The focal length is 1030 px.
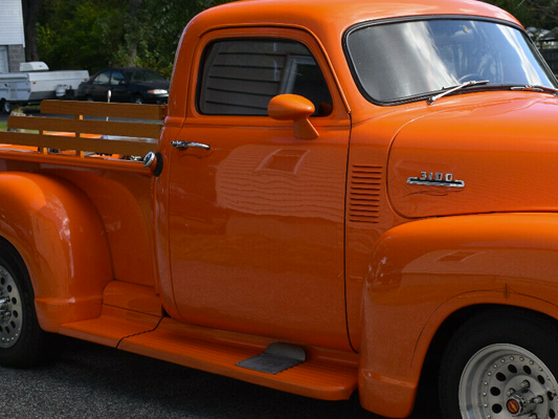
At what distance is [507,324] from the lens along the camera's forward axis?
3.61m

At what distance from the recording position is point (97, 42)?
1692 inches

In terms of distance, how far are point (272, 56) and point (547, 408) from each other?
2113mm

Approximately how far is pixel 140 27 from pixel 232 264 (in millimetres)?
32457

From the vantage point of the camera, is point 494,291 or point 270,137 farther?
point 270,137

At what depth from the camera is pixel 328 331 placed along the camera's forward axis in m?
4.47

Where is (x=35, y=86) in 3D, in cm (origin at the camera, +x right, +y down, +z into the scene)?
(-803, -407, 3499)

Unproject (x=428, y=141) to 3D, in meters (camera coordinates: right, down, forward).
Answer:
(0.60, -0.27, 4.12)

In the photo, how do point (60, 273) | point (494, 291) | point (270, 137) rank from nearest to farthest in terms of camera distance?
point (494, 291) < point (270, 137) < point (60, 273)

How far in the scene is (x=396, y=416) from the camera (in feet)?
13.3

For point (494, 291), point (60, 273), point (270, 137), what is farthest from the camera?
point (60, 273)

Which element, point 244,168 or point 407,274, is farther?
point 244,168

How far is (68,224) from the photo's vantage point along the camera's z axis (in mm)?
5562

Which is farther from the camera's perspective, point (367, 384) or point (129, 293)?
point (129, 293)

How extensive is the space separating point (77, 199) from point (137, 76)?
25998 mm

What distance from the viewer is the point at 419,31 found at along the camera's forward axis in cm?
463

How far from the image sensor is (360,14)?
4.60 metres

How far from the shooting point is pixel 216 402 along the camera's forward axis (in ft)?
16.7

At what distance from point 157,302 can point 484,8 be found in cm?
223

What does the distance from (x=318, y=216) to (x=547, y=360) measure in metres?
1.27

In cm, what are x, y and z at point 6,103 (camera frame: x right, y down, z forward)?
(-919, -361, 3596)

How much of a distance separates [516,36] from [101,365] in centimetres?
292

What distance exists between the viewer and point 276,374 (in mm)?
4493
